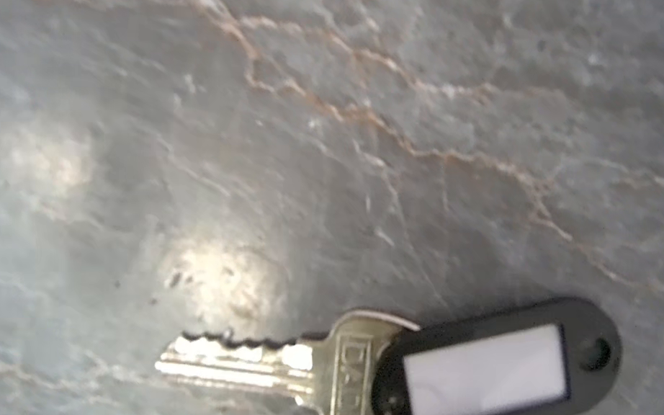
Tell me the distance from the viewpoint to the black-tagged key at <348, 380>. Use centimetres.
About 9.6 centimetres
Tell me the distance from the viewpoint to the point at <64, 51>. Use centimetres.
About 8.9 centimetres
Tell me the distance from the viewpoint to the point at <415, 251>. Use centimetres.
About 8.9 centimetres
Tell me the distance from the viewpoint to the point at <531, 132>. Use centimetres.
About 8.2 centimetres
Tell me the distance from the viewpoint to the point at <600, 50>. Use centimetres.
About 7.7 centimetres
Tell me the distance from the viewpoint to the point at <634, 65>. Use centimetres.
About 7.7 centimetres
